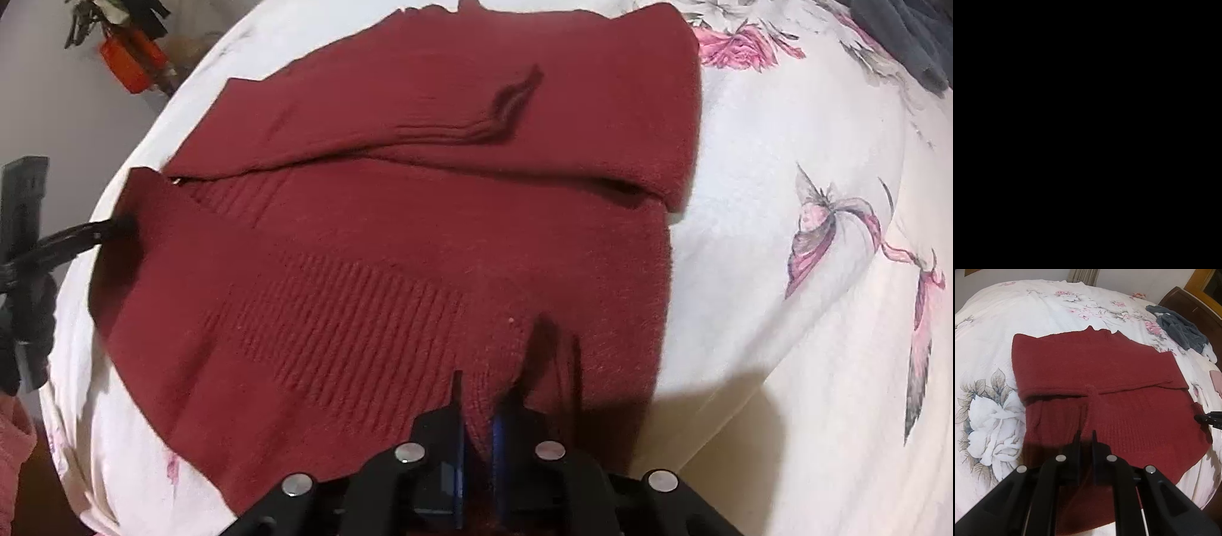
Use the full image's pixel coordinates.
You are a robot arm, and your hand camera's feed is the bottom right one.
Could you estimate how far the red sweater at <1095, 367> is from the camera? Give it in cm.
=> It's roughly 23 centimetres from the lens.
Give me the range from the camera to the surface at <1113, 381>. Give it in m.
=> It's roughly 0.23 metres from the lens.
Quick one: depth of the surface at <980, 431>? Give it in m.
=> Close to 0.12 metres.
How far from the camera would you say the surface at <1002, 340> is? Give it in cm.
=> Maybe 23 centimetres.
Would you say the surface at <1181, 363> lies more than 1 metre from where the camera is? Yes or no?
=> no
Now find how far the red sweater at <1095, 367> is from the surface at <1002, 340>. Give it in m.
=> Somewhere around 0.25 metres.
